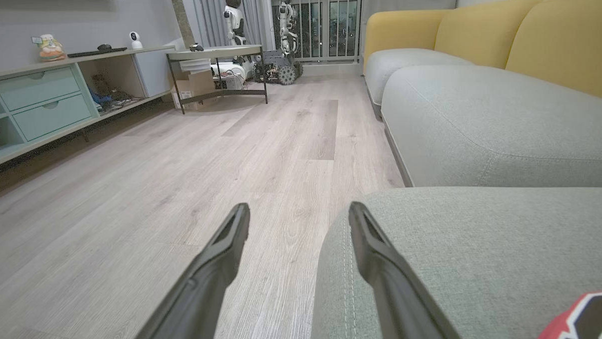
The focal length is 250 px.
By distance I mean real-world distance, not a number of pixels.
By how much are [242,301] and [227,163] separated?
0.763 meters

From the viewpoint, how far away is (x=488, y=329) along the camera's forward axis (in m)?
0.175

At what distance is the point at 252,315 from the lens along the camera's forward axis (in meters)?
0.567

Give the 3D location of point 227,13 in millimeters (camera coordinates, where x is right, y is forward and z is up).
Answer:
(-865, 2906, 1833)

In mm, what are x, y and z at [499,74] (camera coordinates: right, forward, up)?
(786, 986, 377)

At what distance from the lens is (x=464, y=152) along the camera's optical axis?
0.526m

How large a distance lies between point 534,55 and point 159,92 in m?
2.373

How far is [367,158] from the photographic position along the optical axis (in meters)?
1.194

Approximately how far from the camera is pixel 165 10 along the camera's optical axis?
8.118 ft

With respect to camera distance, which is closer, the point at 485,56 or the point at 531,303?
the point at 531,303

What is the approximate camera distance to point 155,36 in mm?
2363

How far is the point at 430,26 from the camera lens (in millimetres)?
2201

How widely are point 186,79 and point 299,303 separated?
2.133 metres

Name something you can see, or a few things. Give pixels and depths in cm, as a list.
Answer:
- table [214, 66]: 239.2 cm

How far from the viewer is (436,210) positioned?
1.004 ft

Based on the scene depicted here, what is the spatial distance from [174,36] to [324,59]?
1.941 metres

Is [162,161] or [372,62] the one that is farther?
[372,62]

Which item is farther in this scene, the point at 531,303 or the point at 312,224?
the point at 312,224
